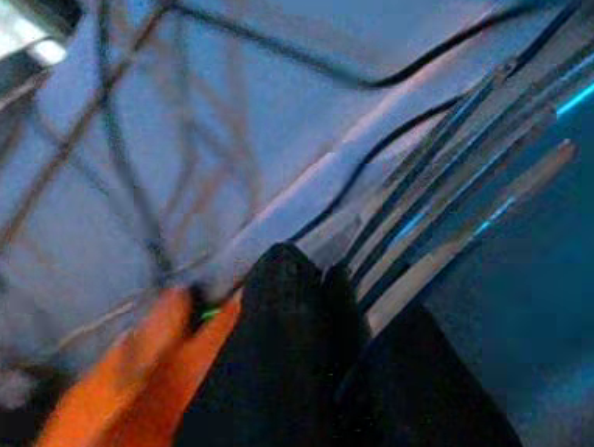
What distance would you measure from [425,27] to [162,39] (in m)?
0.173

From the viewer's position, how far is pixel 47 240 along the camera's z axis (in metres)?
0.574

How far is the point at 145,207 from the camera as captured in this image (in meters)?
0.513

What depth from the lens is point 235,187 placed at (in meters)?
0.490

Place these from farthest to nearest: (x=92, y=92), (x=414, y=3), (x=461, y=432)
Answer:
(x=92, y=92) → (x=414, y=3) → (x=461, y=432)

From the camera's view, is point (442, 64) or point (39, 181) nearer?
point (442, 64)

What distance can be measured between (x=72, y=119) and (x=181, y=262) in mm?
148

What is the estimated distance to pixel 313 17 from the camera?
38.8 cm

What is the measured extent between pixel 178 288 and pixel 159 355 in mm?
62

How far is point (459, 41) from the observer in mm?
373

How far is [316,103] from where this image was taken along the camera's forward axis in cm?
42.9

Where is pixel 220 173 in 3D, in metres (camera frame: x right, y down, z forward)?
(-0.061, -0.039, 0.484)

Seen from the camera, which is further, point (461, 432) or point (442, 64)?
point (442, 64)

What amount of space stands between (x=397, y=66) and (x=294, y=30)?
69 millimetres

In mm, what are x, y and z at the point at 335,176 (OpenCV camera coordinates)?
(27, -34, 457)

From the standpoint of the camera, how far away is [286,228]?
1.614 feet

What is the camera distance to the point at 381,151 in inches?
16.97

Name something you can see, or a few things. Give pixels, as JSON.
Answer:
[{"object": "utensil", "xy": [470, 239]}]
